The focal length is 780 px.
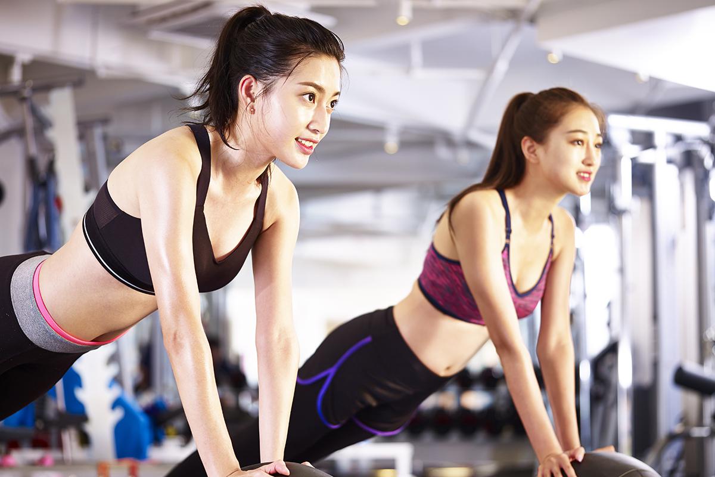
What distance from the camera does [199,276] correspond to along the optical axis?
5.48 ft

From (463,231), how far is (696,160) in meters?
3.80

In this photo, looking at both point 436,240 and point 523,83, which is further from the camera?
point 523,83

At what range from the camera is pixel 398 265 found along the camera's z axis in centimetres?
1415

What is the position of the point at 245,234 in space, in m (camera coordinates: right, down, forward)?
(-0.25, -0.01, 1.74)

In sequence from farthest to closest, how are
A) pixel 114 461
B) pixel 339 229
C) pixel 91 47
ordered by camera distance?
pixel 339 229 > pixel 91 47 > pixel 114 461

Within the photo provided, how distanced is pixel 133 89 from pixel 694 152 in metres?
4.24

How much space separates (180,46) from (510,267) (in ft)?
13.5

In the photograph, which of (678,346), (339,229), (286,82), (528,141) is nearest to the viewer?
(286,82)

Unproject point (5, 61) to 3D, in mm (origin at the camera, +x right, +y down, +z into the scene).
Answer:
(-2666, -1337, 5883)

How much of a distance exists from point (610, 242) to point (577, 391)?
3586 mm

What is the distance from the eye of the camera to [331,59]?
162 centimetres

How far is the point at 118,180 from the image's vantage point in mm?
1616

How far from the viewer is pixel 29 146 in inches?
200

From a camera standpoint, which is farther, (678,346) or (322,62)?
(678,346)

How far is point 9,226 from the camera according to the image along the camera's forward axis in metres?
6.74

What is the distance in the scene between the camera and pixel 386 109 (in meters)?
6.80

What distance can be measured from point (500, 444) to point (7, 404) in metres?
7.64

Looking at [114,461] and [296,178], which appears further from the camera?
[296,178]

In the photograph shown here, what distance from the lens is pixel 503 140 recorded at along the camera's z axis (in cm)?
232

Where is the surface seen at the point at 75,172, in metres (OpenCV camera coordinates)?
(-1.77, -0.41, 4.89)

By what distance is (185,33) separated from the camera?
505 cm

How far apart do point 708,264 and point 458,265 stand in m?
3.70
